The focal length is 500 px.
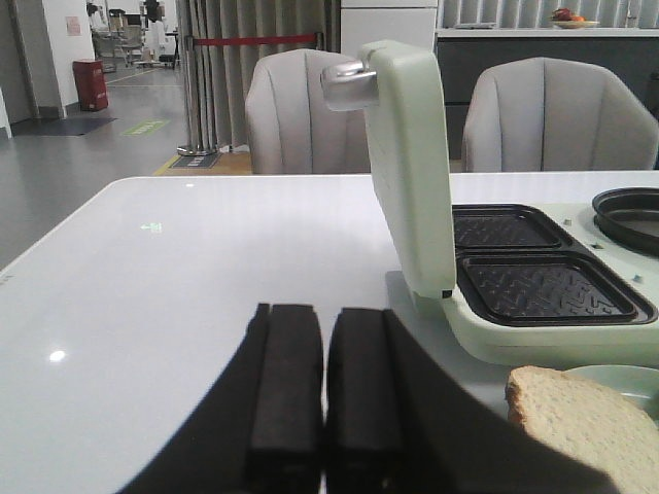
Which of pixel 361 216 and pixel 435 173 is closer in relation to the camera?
pixel 435 173

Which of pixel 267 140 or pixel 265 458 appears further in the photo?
pixel 267 140

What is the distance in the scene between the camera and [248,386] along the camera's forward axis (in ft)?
0.28

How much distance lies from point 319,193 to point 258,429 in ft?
2.43

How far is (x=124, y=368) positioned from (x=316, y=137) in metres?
1.45

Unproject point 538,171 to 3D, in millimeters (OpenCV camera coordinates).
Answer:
(573, -146, 1403)

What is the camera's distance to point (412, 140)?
307 mm

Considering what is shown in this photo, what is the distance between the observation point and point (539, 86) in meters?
1.38

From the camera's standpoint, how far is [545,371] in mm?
353

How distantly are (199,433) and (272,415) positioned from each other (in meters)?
0.01

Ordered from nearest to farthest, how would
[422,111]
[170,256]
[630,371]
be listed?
1. [422,111]
2. [630,371]
3. [170,256]

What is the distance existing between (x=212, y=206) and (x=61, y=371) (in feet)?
1.27

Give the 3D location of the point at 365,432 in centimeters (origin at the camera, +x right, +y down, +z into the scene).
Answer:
(0.5, 3.3, 8.1)

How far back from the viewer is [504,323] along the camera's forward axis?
36.5 cm

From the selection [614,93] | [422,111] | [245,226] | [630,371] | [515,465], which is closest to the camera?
[515,465]

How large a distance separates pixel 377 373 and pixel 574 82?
1472mm

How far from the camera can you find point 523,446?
0.232 ft

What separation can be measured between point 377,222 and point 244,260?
0.20 m

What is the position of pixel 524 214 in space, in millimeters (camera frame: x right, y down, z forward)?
(216, -11, 564)

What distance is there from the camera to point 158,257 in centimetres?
59.7

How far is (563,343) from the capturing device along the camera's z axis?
1.197 ft

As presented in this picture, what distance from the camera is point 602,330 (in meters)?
0.36

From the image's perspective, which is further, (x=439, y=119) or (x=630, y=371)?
(x=630, y=371)
